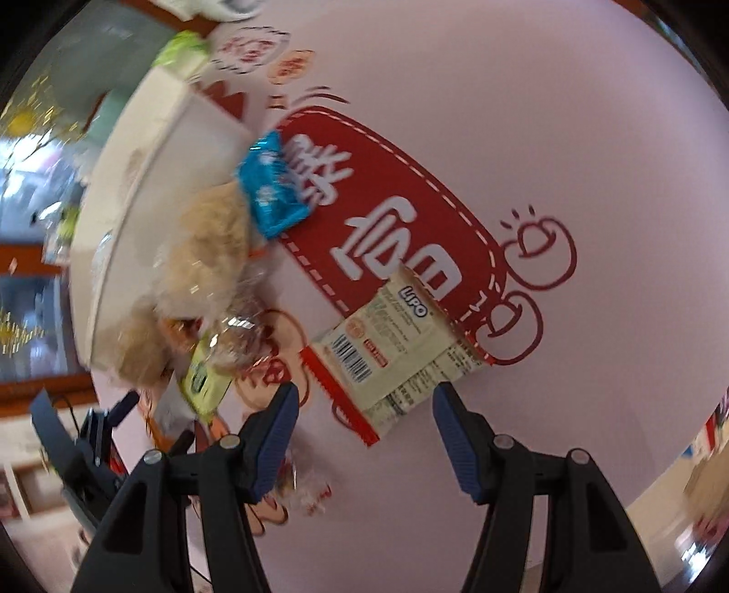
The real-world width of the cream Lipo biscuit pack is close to 0.068 metres.
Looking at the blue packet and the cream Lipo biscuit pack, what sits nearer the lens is the cream Lipo biscuit pack.
